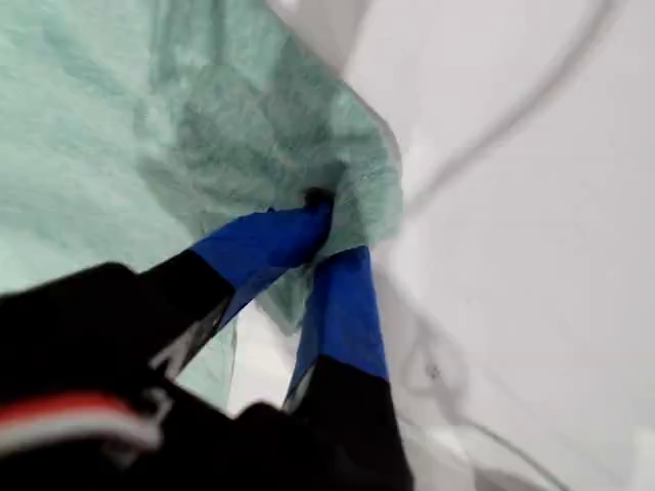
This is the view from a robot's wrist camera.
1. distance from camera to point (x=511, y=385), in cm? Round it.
19
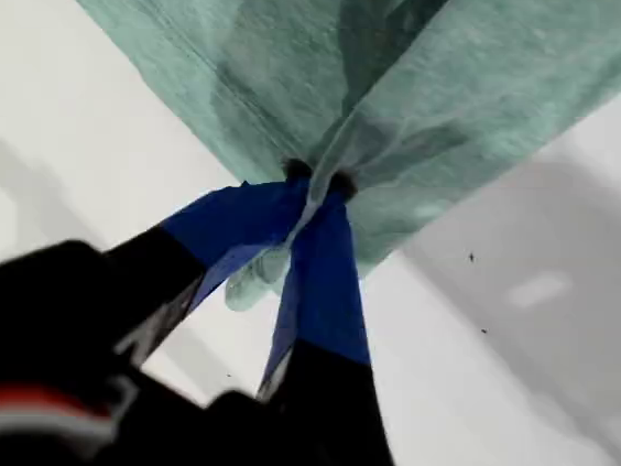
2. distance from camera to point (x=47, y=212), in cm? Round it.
26
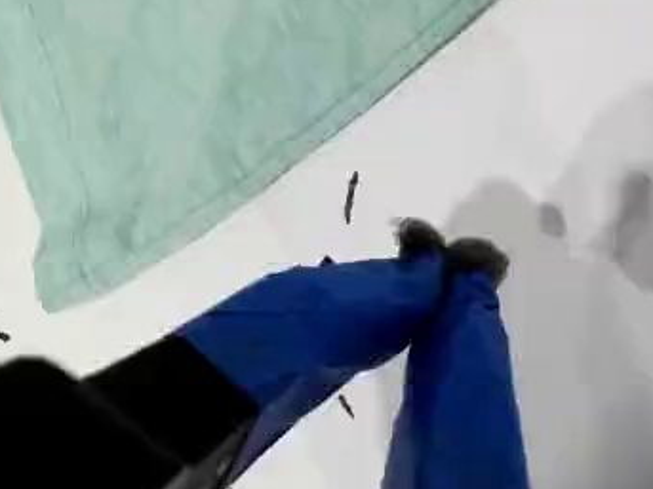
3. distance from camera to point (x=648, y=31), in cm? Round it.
17
